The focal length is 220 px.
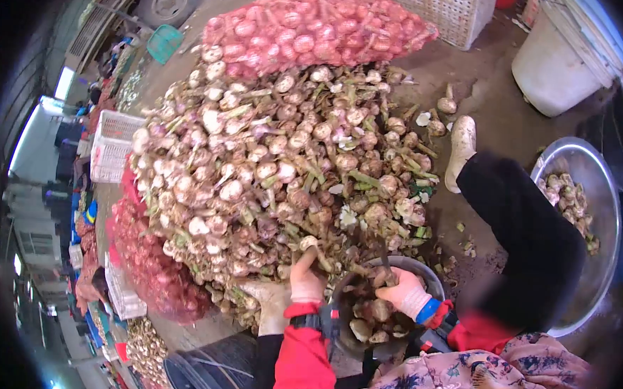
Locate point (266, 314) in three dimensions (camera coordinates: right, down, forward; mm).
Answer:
(-140, 354, 569)

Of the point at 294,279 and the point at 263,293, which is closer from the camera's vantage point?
the point at 294,279

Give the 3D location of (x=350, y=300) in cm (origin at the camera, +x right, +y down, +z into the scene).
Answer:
(10.6, 29.7, 55.9)

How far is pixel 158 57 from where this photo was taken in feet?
5.60

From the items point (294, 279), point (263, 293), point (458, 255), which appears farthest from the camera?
point (263, 293)

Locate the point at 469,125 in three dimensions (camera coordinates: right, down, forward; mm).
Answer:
(456, -205, 493)

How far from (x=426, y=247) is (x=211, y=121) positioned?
680 mm

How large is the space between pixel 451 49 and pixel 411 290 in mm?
875

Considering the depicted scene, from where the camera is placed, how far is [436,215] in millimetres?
574

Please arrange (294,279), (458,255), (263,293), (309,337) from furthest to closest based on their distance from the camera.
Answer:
(263,293), (458,255), (294,279), (309,337)

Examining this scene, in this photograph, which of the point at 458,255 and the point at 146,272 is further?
the point at 146,272

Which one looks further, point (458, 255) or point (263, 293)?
point (263, 293)

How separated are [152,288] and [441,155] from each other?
1.16 meters

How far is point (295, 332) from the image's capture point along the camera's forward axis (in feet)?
1.17

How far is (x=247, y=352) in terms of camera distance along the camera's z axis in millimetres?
639

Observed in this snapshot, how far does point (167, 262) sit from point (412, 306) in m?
0.83

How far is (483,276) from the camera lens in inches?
19.44

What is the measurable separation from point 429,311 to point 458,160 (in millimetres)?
389

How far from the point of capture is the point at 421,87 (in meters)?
0.62

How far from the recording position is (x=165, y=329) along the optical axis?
1.20 meters

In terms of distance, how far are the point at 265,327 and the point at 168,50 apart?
262.3 cm

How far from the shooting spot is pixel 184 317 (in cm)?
73.2

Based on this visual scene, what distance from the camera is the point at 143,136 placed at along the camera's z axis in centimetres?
39.7
